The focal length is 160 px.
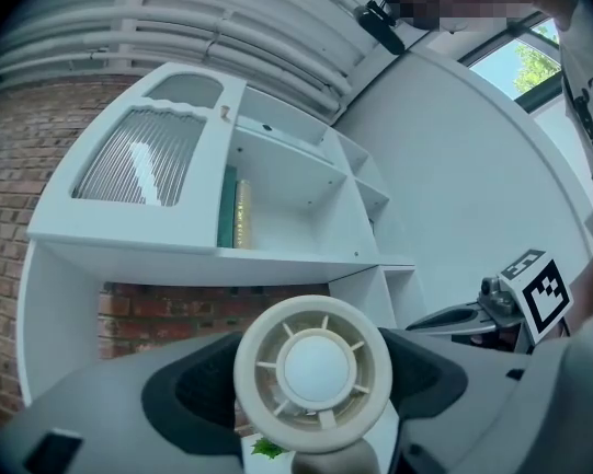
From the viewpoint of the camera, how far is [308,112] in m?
1.246

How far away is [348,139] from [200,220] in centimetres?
84.5

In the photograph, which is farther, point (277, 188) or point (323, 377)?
point (277, 188)

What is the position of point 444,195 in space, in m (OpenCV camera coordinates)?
(0.747, -0.231, 0.658)

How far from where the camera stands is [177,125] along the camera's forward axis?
0.949 ft

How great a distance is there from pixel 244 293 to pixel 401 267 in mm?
559

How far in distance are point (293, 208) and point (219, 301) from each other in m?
0.463

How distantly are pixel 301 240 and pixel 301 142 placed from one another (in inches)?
14.22

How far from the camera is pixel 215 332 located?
0.442 meters

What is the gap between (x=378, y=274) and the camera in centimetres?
43.8

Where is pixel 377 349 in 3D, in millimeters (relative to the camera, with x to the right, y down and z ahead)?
(45, 63, 74)

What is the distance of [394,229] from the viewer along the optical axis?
704mm

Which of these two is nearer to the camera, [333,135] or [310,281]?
[310,281]

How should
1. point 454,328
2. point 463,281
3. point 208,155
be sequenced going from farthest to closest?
point 463,281, point 208,155, point 454,328

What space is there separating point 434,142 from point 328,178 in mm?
776

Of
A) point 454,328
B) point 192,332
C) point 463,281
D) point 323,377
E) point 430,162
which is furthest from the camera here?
point 430,162

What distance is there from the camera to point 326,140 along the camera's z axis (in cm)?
74.0

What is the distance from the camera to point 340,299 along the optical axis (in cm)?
55.5

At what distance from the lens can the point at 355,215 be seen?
0.532 m

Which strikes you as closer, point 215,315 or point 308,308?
point 308,308

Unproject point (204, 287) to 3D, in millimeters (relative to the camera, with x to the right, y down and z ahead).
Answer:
(-297, 156, 486)

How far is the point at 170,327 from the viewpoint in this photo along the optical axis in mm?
383

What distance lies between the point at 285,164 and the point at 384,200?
1.719ft
